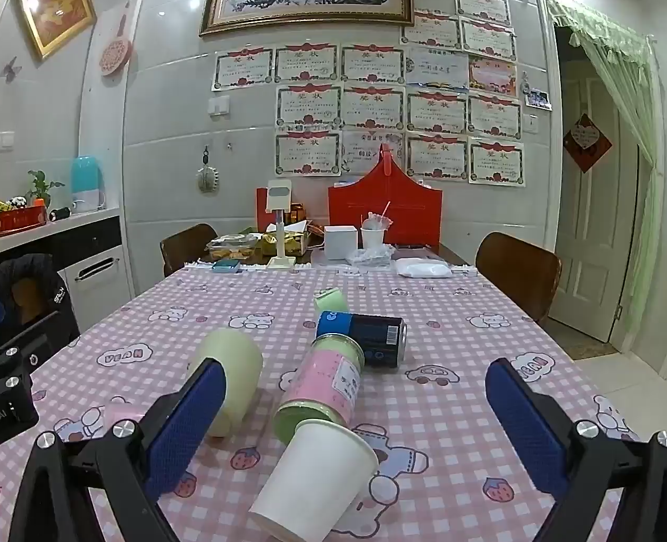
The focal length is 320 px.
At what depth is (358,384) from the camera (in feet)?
1.051

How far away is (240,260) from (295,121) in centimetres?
67.7

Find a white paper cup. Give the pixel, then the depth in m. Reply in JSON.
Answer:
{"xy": [316, 485], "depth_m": 0.181}

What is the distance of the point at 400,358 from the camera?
404mm

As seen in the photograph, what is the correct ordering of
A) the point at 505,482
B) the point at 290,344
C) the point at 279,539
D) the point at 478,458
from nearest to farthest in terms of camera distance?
1. the point at 279,539
2. the point at 505,482
3. the point at 478,458
4. the point at 290,344

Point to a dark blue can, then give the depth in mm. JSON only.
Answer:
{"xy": [364, 338], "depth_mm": 398}

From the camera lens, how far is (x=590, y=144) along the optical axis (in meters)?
1.571

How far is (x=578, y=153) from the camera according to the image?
1681mm

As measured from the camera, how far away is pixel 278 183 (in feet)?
2.785

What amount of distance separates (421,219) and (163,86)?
52.70 inches

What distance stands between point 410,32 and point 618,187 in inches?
63.74

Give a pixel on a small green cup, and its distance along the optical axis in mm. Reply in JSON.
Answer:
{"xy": [331, 302], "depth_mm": 520}

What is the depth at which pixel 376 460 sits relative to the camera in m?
0.216

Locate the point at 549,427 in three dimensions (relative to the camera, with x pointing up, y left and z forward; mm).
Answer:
(-42, -56, 64)

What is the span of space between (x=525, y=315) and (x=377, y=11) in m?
1.338

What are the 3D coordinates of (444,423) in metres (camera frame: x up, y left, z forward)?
(-0.163, -0.115, 0.303)

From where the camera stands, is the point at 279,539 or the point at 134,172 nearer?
the point at 279,539

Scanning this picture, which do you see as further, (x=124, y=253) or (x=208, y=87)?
(x=124, y=253)

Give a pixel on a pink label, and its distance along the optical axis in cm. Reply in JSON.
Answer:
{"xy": [322, 385], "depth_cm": 27.8}

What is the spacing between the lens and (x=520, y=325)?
0.505 meters

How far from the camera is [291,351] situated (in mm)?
463
